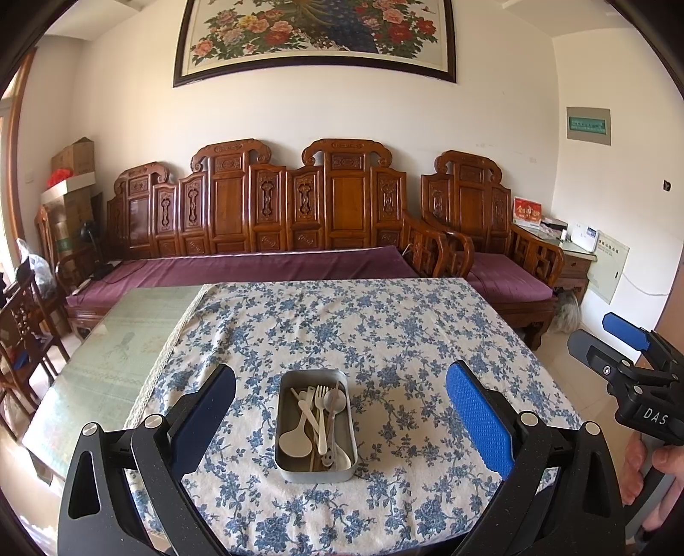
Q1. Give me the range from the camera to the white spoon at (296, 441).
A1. Roughly 0.377 metres

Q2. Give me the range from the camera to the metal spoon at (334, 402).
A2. Roughly 0.460 metres

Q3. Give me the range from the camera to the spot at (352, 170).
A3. Roughly 1.405 metres

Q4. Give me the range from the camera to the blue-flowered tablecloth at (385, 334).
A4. Roughly 0.665 metres

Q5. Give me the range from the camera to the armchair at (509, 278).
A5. Roughly 1.189 metres

